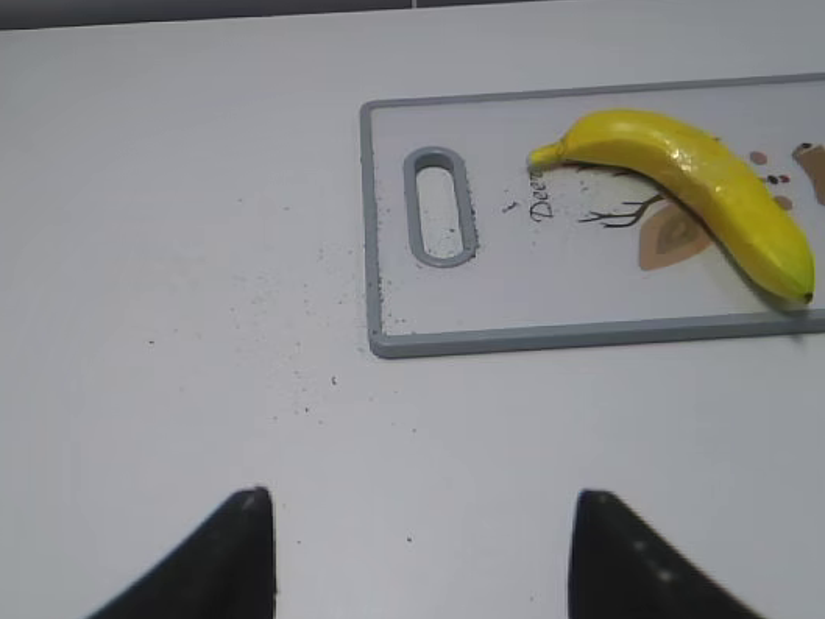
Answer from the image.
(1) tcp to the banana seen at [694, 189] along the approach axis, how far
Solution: 0.360 m
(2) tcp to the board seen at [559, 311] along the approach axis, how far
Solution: 0.312 m
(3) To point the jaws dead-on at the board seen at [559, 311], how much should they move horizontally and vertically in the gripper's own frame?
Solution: right by 0.081 m / down by 0.062 m
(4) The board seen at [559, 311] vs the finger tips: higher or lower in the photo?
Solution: higher
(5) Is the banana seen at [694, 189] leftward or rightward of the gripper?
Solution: right
